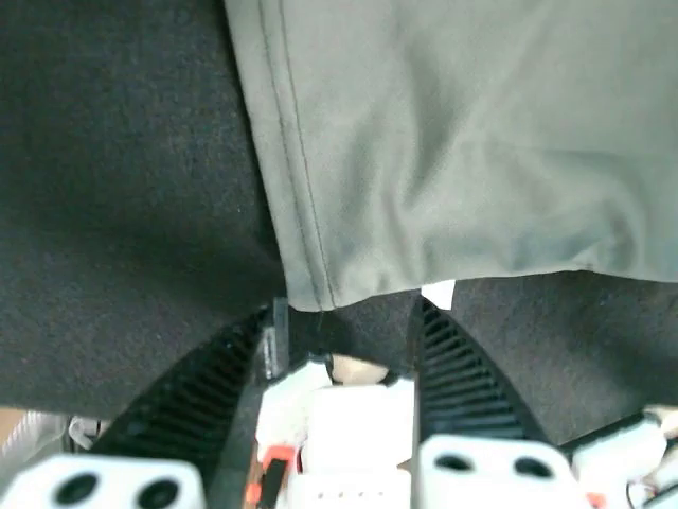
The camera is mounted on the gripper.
[request] Estimate how far the surface at column 114, row 470 lies from the surface at column 505, row 458 in the physical scene. In centimetres, please. Leave out the unit.
[reply] 6
[request] Estimate how far the surface at column 504, row 406 lies from the surface at column 46, row 489 in the physical scene. In centimetres, please. Leave out the unit.
[reply] 8
[request] Estimate how far the surface at column 126, row 434 lies from the surface at column 445, row 454 in the physical scene. In centimetres, please. Leave out the unit.
[reply] 5
